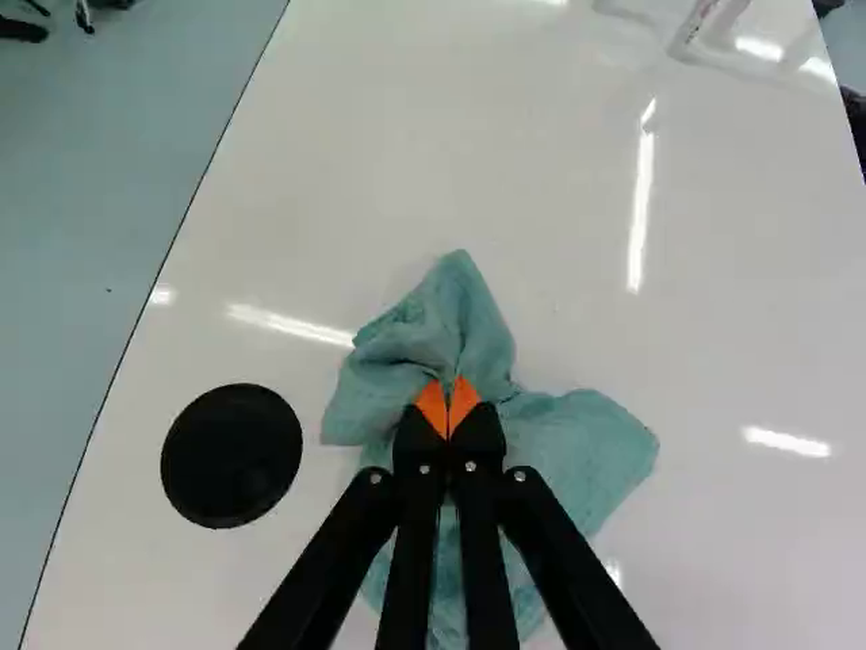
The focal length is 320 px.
<question>How wide should I open the fingers to get around the round black desk cover? Reply in plain English.</question>
<answer>That'd be about 0.090 m.</answer>
<question>What distance separates the green towel from the camera? Reply in plain English.</question>
<answer>The green towel sits about 0.200 m away.</answer>
<question>Estimate how far from the lens the round black desk cover is. Reply in plain English.</question>
<answer>The round black desk cover sits about 0.209 m away.</answer>
<question>Straight-line distance, the green towel to the round black desk cover? Reply in plain English.</question>
<answer>About 0.221 m.</answer>
